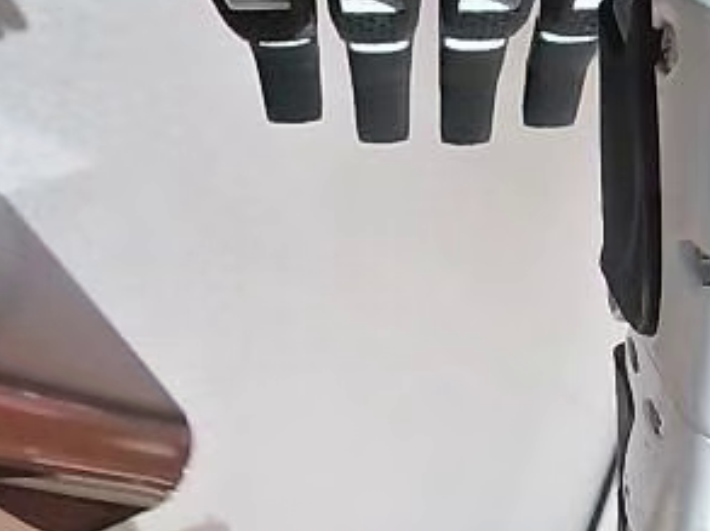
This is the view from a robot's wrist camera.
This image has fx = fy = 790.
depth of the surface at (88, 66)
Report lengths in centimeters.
72.9 centimeters

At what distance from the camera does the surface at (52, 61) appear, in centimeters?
70.5 centimeters

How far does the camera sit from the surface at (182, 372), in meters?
0.914 meters

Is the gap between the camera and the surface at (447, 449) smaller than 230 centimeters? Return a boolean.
True

